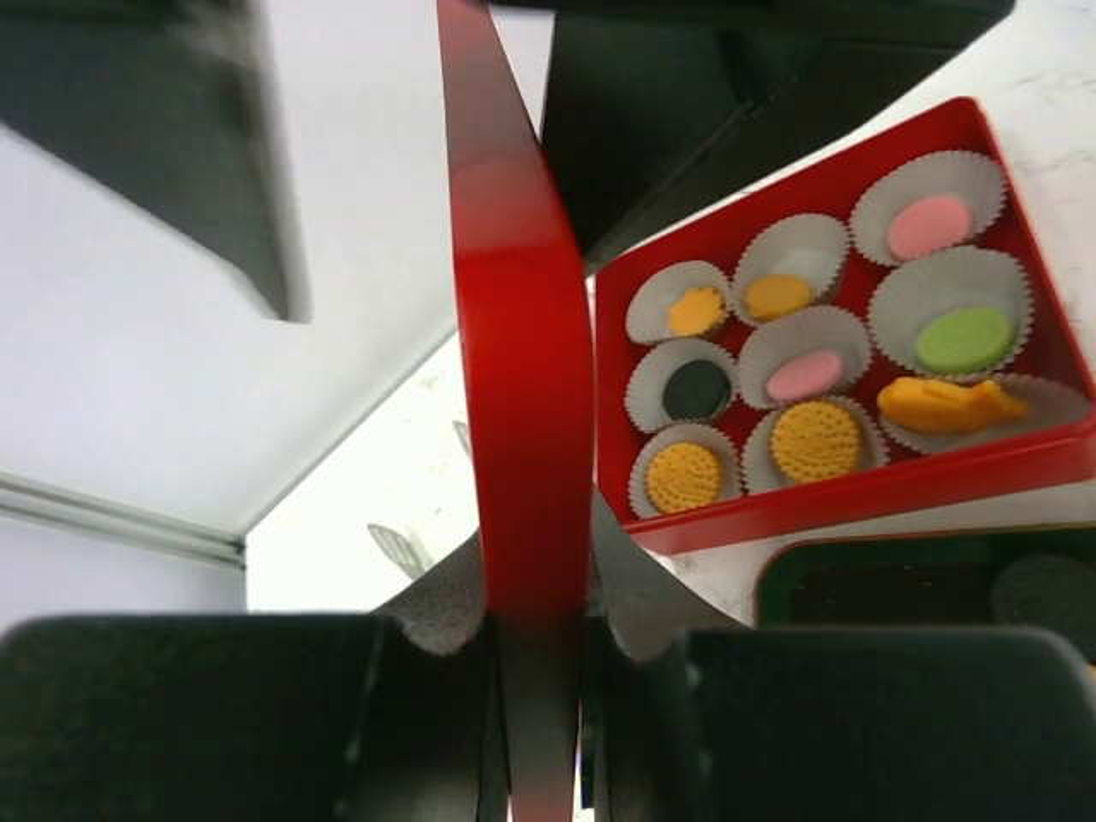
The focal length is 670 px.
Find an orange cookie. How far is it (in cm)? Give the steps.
Pixel: (816, 440)
Opposite edges: (770, 450), (861, 430)
Span in pixels = sqrt((861 - 770)^2 + (450 - 430)^2) = 93 px
Actual span ≈ 4.9 cm
Depth = focal length * actual span / span in pixels = 670 * 4.9 / 93 = 35.3 cm
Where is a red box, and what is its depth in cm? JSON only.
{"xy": [1059, 454], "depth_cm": 27.9}
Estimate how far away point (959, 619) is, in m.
0.313
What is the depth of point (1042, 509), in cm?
31.2
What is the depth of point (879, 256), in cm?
38.7
